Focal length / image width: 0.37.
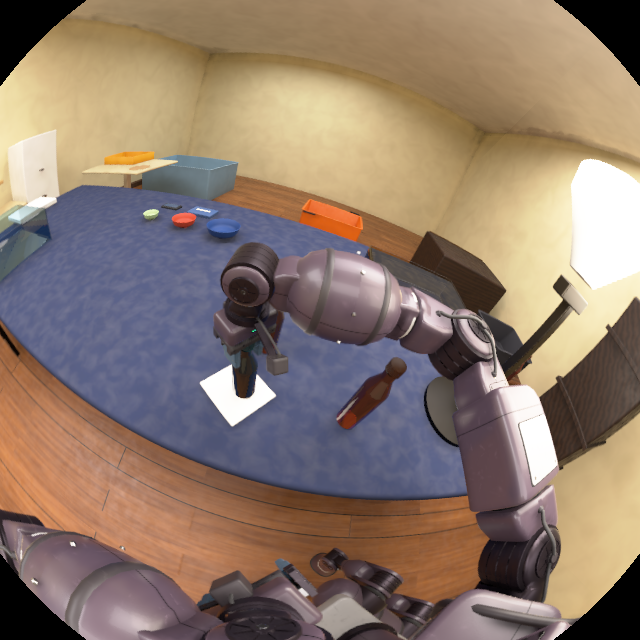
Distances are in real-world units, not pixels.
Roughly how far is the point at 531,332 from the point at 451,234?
2917mm

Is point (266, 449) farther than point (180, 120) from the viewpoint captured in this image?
No

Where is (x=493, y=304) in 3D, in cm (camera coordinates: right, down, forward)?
(207.2, -18.5, 232.6)

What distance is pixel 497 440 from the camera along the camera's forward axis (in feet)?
0.71

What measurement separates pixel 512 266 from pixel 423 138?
10.576 ft

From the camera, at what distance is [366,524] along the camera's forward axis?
90.2 cm

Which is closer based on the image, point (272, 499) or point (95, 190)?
point (272, 499)

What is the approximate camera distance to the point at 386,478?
1.487ft

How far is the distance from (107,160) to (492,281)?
15.558 feet

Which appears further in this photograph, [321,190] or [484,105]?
[321,190]

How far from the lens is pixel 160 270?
0.70m

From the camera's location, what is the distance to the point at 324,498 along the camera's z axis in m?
0.97

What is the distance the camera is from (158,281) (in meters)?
0.66

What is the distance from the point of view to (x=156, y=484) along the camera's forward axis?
74.8cm

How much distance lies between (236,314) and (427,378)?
655 mm

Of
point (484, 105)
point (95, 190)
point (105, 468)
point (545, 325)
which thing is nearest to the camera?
point (545, 325)

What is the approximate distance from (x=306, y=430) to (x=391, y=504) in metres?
1.02

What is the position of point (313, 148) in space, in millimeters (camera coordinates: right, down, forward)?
(-134, -3529, 4035)

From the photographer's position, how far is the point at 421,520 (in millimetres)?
949

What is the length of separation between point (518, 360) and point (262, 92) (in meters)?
5.75

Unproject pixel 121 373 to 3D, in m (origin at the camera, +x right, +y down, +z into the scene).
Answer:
(-0.476, 0.128, 0.423)

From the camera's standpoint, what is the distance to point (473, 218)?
3.42 m

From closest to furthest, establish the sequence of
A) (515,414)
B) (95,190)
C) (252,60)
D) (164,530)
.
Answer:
(515,414), (164,530), (95,190), (252,60)
